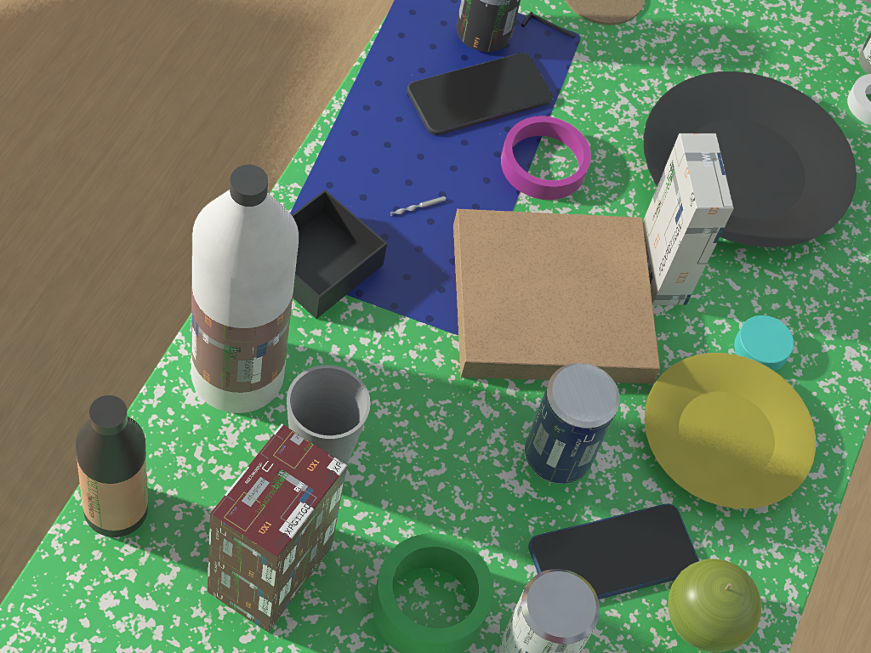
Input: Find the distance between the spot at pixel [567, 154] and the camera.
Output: around 1.78 m
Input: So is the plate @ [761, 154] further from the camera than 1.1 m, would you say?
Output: yes
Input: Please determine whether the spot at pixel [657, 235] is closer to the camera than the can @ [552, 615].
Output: no
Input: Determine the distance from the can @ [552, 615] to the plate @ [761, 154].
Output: around 0.66 m
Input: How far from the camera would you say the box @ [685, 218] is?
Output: around 1.58 m
